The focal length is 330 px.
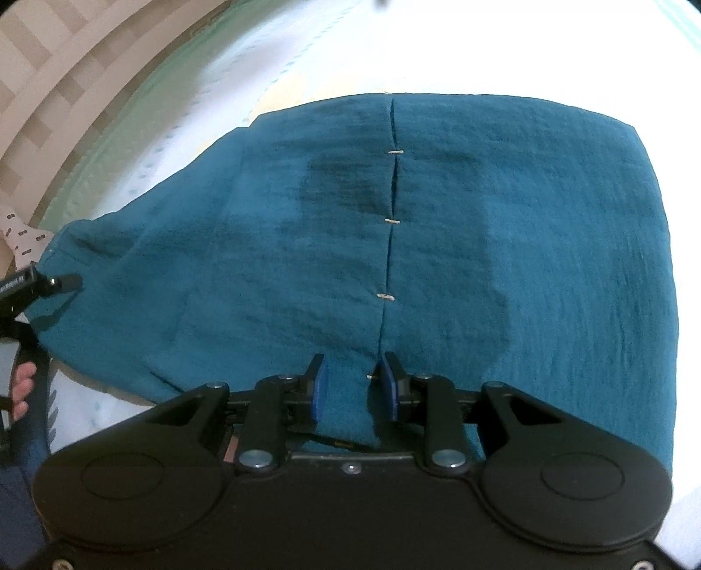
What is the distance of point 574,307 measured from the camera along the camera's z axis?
0.108 metres

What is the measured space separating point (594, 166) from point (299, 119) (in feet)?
0.592

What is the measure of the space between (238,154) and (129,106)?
28.09 inches

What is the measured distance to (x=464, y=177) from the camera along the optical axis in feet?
0.471

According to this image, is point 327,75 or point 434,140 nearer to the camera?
point 434,140

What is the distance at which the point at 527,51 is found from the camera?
0.638ft

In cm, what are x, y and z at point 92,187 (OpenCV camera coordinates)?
(-45.8, -18.7, 41.0)

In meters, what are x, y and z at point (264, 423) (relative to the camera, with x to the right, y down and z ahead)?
(-0.021, 0.029, 0.068)

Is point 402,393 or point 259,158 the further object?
point 259,158

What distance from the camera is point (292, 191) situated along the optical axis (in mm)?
175

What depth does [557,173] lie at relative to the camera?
12.9cm

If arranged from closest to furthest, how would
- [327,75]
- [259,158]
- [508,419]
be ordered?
[508,419]
[259,158]
[327,75]

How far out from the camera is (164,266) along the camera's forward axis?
0.191 metres

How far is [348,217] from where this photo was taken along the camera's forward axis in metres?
0.157

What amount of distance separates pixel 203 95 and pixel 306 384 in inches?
18.10

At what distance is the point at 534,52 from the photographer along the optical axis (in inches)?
7.54

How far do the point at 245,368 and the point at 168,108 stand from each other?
0.502 metres

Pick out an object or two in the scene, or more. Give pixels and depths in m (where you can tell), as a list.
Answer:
- pants [438,244]: 0.137 m
- tiled floor [57,79]
